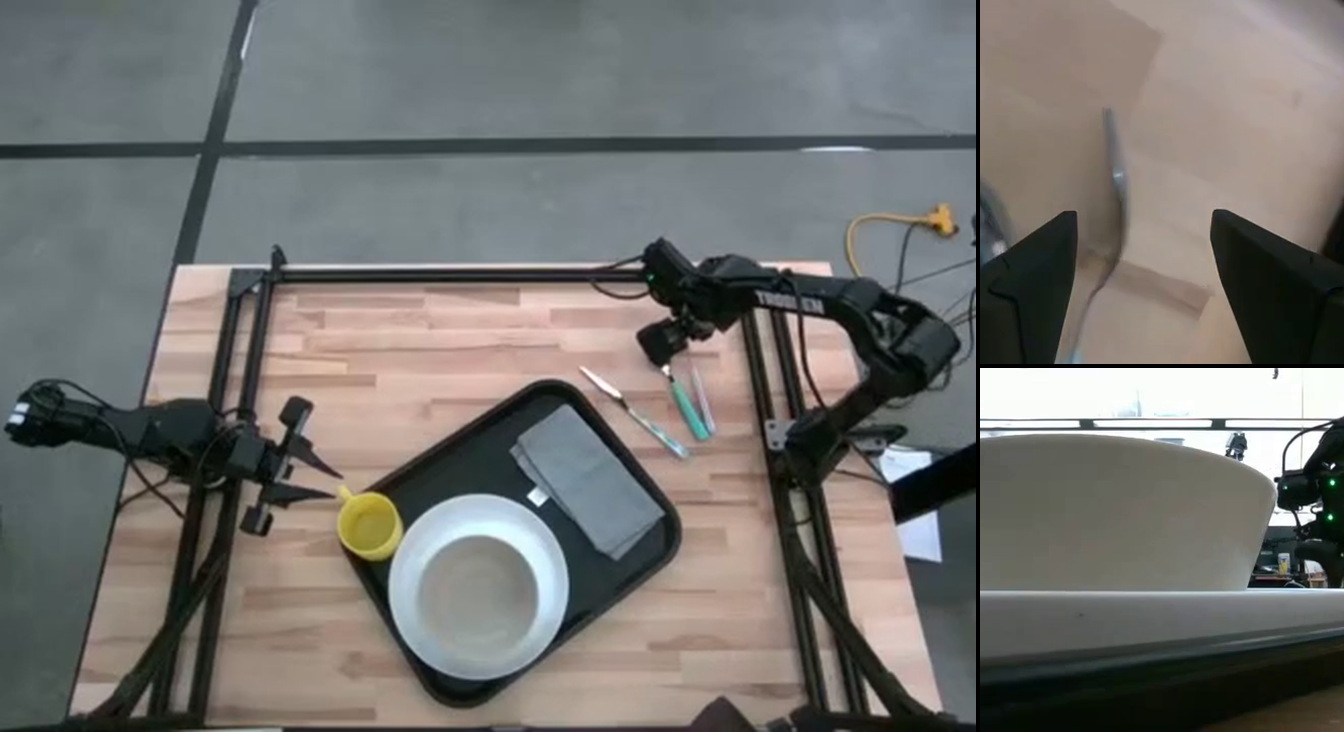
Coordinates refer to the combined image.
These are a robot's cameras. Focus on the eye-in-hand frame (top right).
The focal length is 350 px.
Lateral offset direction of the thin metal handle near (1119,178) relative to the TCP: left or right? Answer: Left.
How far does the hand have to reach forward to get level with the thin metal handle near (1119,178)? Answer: 32 mm.
